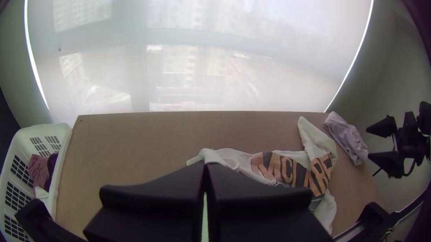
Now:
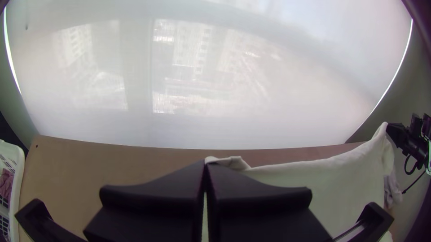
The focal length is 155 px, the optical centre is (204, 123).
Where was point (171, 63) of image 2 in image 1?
[159, 72]
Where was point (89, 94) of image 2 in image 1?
[107, 94]
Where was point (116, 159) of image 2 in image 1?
[134, 118]
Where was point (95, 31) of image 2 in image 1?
[112, 54]
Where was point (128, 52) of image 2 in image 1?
[133, 67]
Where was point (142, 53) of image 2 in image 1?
[142, 67]
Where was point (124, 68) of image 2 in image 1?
[131, 76]
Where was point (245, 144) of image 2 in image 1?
hidden
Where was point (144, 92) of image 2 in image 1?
[144, 91]
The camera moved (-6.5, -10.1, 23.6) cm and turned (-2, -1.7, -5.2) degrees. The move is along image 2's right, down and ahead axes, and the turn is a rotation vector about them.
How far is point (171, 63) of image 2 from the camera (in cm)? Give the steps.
Same point in image 1: (159, 72)
Lens distortion: too large to triangulate
Depth by eye ≈ 34.5 cm
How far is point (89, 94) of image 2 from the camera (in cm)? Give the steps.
Same point in image 1: (107, 94)
Lens distortion: too large to triangulate
Depth by eye ≈ 35.6 cm
